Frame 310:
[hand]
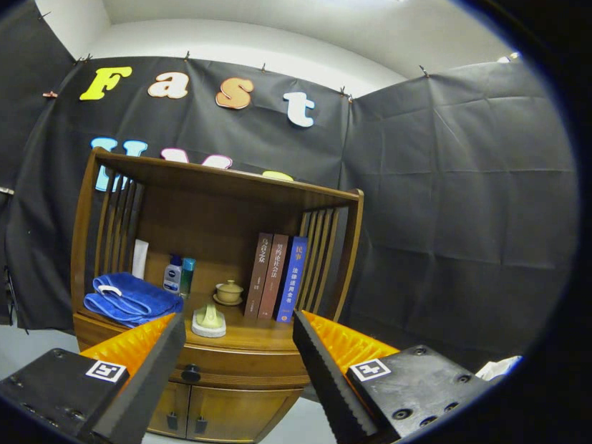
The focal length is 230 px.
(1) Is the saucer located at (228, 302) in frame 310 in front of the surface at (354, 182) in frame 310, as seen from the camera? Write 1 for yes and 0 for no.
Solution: 1
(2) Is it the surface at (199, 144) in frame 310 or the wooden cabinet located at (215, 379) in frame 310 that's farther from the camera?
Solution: the surface at (199, 144) in frame 310
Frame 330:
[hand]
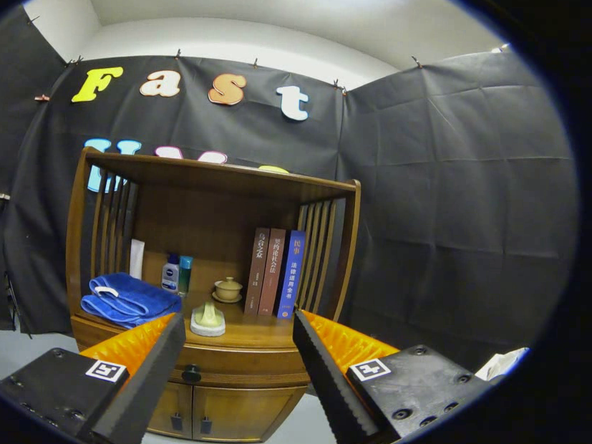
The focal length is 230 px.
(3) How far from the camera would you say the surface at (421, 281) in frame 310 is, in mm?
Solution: 803 mm
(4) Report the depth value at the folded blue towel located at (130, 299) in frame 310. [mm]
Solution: 369 mm
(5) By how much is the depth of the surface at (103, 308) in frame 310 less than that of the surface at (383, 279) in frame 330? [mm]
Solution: 632 mm
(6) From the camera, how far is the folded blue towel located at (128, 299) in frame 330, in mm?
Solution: 359 mm
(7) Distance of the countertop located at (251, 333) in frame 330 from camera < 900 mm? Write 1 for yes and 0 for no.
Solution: 1
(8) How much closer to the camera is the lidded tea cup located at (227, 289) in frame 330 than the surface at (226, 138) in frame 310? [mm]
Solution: 471 mm
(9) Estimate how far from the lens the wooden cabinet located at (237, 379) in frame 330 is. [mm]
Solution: 367 mm
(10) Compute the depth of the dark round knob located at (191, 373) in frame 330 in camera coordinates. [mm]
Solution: 316 mm
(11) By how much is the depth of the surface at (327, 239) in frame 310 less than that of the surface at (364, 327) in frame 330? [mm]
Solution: 339 mm
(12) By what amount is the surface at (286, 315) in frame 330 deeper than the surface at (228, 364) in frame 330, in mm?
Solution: 208 mm
